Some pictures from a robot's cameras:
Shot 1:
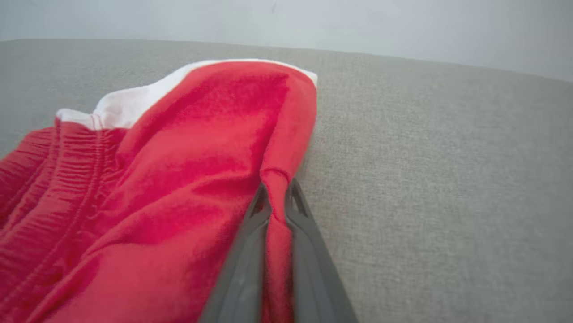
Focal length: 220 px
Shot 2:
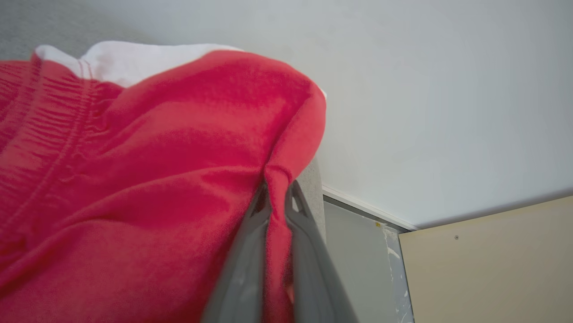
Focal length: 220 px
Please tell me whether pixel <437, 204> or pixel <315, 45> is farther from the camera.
Pixel <437, 204>.

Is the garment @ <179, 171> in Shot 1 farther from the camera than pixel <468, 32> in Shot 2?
No.

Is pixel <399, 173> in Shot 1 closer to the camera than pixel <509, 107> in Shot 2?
Yes.

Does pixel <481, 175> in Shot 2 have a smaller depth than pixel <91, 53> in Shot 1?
No.

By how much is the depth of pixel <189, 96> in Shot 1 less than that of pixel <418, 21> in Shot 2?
0.141 meters.

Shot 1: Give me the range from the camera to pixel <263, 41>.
0.418 meters.

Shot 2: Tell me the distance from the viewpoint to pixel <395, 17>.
0.258 meters.

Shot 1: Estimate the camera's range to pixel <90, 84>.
0.217 meters.

